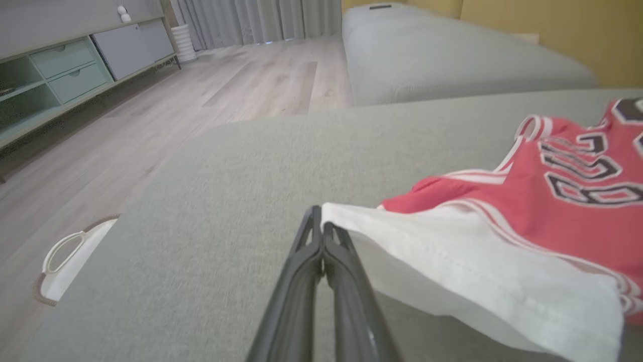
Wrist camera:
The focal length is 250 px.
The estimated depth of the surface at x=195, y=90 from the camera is 75in.
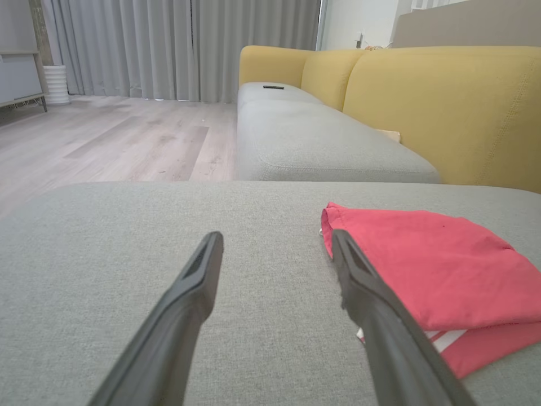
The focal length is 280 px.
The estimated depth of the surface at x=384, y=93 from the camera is 48in.
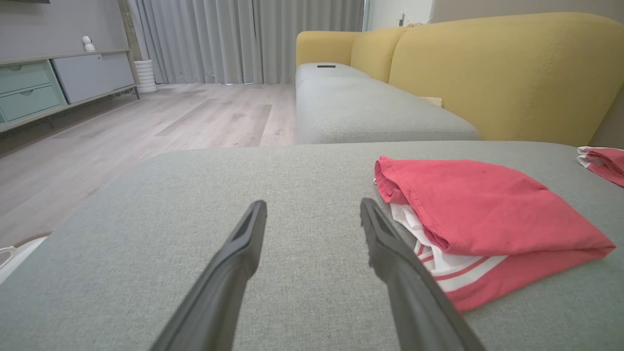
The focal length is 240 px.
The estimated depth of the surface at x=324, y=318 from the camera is 8in.
